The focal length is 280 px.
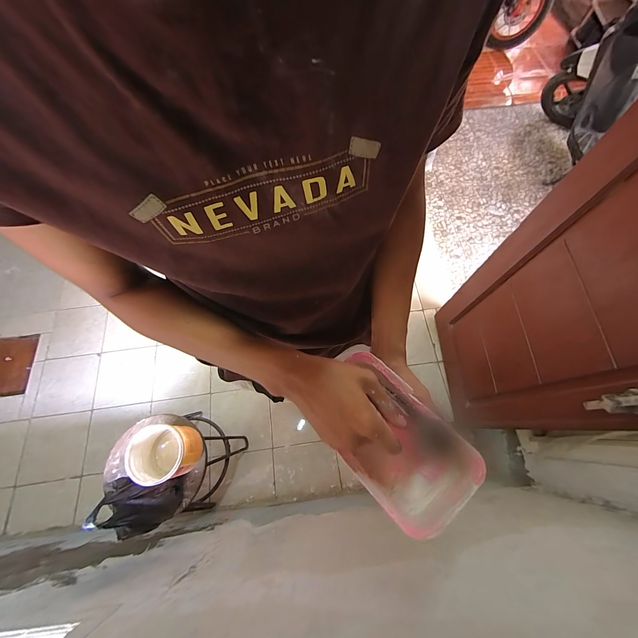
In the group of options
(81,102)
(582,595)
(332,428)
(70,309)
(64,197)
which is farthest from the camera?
(70,309)

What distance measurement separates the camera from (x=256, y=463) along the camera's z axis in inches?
52.02

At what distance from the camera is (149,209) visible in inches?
7.48

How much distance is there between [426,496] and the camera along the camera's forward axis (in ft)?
1.10

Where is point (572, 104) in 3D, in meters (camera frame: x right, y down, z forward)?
(1.732, -1.464, 1.911)

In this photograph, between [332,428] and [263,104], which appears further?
[332,428]

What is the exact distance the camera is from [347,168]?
210 mm

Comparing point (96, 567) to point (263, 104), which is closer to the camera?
point (263, 104)

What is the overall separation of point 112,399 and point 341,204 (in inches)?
67.06

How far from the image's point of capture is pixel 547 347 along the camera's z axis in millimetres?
788

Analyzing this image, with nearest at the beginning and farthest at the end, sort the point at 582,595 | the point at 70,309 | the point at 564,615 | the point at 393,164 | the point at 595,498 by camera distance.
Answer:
the point at 393,164
the point at 564,615
the point at 582,595
the point at 595,498
the point at 70,309

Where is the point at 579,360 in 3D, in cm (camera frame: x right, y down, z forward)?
(64.3, 10.3, 69.1)

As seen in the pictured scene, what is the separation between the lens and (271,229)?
0.766 feet

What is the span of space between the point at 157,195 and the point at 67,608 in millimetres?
942

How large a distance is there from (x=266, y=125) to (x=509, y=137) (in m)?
2.73

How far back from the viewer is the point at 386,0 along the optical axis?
0.492 feet

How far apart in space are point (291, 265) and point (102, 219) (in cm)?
15.3

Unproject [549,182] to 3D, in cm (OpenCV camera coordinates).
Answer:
(158.4, -94.1, 192.2)

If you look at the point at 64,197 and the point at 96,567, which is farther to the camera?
the point at 96,567

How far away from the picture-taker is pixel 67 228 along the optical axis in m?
0.19

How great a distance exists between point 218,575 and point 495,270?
1.20 m

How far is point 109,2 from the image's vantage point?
0.11 m

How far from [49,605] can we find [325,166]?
42.91 inches
